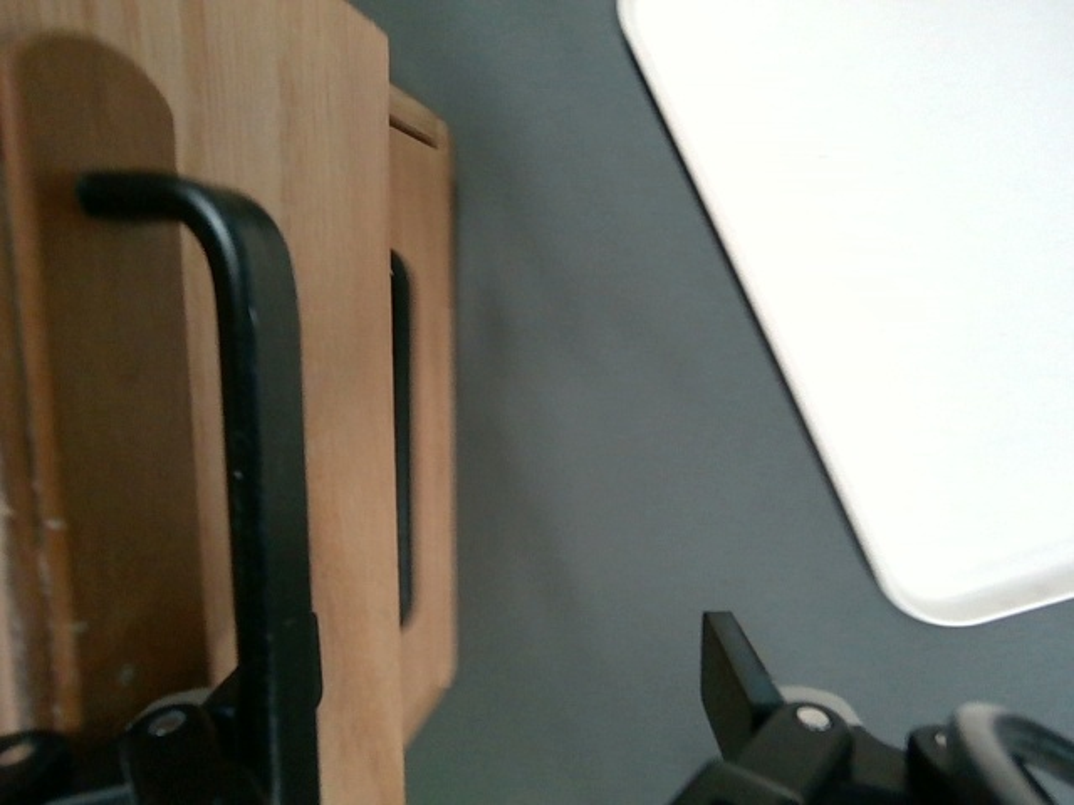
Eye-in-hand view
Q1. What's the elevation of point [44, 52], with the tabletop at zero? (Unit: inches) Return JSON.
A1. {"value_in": 11}

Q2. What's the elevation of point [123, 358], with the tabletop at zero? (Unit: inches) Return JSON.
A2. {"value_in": 10}

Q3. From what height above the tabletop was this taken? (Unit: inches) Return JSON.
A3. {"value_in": 14}

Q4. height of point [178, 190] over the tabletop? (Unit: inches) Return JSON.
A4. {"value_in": 11}

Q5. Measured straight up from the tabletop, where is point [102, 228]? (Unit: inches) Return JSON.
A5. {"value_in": 11}

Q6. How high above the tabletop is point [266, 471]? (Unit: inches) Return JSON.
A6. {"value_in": 11}

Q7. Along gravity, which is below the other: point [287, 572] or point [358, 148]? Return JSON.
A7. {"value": "point [358, 148]"}

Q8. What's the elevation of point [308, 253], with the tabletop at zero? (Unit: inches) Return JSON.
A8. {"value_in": 9}

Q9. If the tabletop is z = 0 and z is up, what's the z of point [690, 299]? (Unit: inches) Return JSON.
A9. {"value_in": 0}

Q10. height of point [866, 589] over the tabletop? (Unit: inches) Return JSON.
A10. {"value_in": 0}

